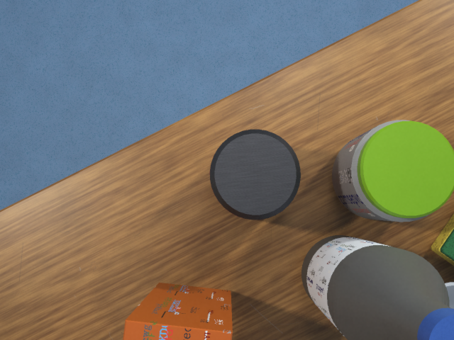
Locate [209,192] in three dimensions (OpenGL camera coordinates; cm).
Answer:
(-1.7, -2.2, -58.7)

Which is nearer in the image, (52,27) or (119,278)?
(119,278)

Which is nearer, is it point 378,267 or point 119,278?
point 378,267

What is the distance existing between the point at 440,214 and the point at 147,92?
981 millimetres

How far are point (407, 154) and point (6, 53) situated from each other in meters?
1.227

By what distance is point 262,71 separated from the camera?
57.11 inches

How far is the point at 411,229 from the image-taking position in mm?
585

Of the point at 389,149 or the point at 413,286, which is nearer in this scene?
the point at 413,286

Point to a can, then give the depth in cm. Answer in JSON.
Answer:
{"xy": [255, 174], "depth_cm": 47.8}

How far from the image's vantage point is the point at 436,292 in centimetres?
35.9

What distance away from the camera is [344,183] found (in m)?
0.526

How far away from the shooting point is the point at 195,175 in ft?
1.930

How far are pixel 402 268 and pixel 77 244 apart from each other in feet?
1.093

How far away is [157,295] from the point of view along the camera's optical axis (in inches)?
19.86

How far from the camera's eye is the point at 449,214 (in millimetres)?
586

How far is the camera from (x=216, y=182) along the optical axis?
0.478 metres

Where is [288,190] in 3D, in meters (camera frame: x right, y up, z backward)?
(0.049, -0.016, -0.477)

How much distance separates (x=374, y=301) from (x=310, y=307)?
22.5cm
